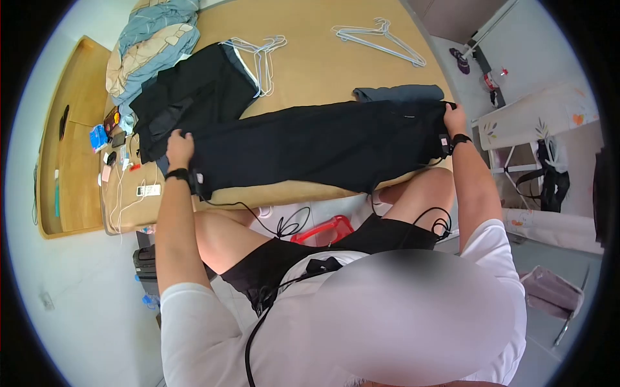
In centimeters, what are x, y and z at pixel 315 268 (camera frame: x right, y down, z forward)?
(1.8, 17.0, 45.2)

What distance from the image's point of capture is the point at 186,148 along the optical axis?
0.449 metres

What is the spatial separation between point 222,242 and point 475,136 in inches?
61.46

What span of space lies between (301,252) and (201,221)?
0.313m

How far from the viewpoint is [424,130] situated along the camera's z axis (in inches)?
21.28

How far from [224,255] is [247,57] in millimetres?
723

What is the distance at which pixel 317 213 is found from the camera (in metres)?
1.058

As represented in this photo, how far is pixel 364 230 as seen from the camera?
1.955 ft

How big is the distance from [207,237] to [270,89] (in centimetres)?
53.6

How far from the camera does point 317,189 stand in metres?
0.642

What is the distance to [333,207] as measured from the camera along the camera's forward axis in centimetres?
103.7

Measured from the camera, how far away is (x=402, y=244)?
493 mm

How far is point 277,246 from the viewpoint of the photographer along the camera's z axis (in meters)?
0.568

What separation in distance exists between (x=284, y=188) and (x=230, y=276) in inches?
12.99

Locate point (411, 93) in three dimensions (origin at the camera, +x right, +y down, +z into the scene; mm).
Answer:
(369, -368, 563)

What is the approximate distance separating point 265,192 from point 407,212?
0.457 metres

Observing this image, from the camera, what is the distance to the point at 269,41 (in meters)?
0.614

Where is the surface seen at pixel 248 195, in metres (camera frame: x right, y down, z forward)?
(-0.200, -0.005, 0.652)
